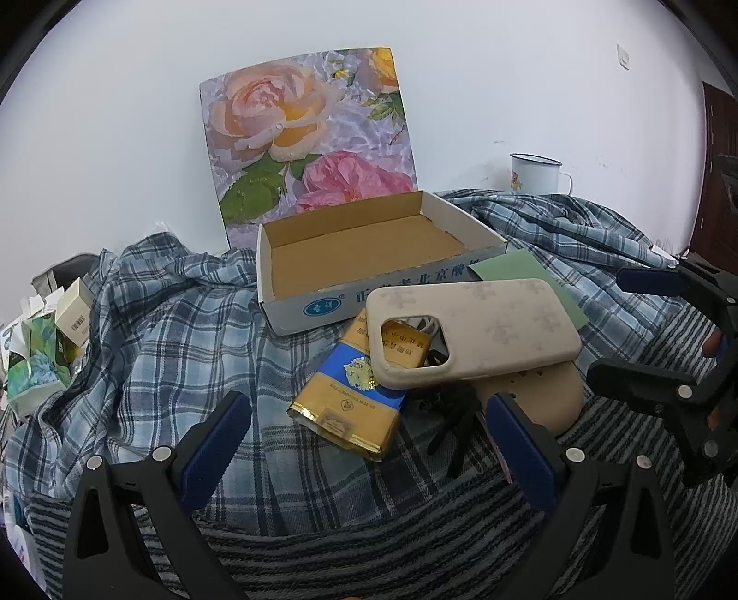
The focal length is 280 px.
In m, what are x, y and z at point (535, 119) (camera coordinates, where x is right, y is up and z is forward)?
(0.379, 0.435, 0.452)

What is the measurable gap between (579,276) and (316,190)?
1.166 ft

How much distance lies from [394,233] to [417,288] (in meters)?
0.192

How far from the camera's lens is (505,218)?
0.336 metres

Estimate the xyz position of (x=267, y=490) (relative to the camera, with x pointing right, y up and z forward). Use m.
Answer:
(-0.058, -0.103, 0.131)

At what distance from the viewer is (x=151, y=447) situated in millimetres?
155

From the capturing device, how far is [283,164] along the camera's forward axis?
1.128 feet

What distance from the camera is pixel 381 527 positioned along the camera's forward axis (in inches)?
4.13

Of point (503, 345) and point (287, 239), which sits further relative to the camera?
point (287, 239)

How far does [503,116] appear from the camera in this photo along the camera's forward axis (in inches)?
17.15

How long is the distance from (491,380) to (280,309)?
16.2cm

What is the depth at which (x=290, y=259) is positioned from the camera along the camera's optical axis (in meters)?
0.333

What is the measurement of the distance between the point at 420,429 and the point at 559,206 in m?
0.468

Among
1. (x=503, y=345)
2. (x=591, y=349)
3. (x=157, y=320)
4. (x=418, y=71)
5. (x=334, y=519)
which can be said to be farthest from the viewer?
(x=418, y=71)

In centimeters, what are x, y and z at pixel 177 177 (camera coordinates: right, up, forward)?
(-30.1, 21.0, 33.6)

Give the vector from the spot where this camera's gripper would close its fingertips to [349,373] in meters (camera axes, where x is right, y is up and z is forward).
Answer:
(-0.011, 0.000, 0.024)

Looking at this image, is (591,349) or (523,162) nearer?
(591,349)

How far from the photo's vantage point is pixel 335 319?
9.43 inches

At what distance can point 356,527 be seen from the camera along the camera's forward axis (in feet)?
0.358

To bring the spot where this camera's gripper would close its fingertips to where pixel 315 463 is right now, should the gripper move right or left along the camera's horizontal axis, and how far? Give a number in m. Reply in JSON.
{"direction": "left", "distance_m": 0.030}

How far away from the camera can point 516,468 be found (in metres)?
0.078

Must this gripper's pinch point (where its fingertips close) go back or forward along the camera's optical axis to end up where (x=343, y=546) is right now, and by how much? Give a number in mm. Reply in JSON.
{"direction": "back", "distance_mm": 34}

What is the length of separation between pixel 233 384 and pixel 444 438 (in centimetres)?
16.1

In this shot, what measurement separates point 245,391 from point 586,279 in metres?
0.355

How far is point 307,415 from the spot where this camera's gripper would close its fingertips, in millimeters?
37

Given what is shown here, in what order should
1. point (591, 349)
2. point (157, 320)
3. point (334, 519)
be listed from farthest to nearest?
point (157, 320) > point (591, 349) > point (334, 519)

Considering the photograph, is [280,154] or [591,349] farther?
[280,154]
